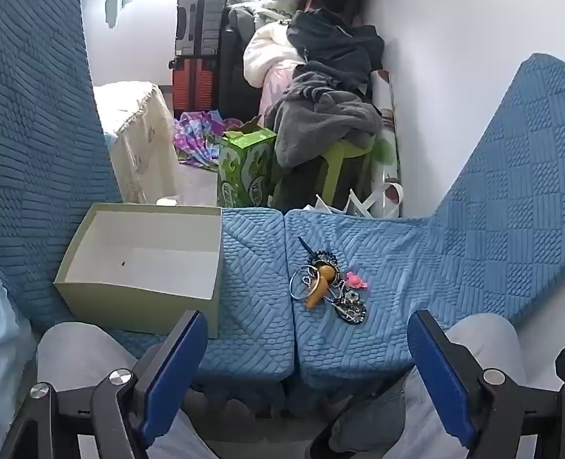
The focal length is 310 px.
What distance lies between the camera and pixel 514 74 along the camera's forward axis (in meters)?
0.490

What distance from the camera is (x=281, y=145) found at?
1.020 meters

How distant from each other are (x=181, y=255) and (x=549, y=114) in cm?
72.7

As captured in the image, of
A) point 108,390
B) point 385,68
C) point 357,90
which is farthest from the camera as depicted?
point 385,68

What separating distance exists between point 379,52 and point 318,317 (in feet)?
3.854

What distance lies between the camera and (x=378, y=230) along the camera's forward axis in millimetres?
685

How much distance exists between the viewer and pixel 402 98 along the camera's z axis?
102.7 centimetres

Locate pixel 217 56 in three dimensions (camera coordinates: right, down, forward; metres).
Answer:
(-0.376, -0.959, 1.532)

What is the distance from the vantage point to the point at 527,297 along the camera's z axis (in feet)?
1.310

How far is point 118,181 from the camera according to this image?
688mm

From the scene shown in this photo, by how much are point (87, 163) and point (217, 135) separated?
1.170 metres

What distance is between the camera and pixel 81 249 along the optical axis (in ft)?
1.451

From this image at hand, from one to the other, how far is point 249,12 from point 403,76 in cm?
94.1

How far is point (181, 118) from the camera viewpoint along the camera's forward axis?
166.6 cm

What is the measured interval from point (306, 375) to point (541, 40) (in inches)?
31.08

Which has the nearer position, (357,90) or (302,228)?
(302,228)

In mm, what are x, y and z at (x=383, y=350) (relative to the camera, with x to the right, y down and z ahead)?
(161, 198, 464)

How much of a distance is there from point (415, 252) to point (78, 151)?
2.303 ft

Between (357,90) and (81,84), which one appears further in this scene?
(357,90)

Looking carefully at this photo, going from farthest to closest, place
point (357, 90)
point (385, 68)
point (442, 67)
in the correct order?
1. point (385, 68)
2. point (357, 90)
3. point (442, 67)

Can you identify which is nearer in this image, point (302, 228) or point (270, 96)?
point (302, 228)

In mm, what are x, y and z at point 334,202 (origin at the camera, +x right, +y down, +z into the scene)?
(177, -94, 1059)

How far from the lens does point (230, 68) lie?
4.959ft
